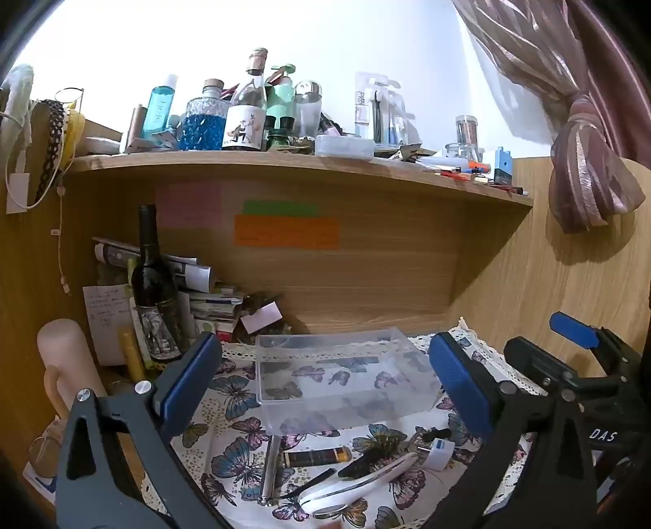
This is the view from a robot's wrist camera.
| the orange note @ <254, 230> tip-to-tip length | 20.8 centimetres |
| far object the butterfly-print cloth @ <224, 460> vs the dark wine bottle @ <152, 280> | the dark wine bottle |
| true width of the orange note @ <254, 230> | 5.9 centimetres |
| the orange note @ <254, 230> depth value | 47.0 centimetres |
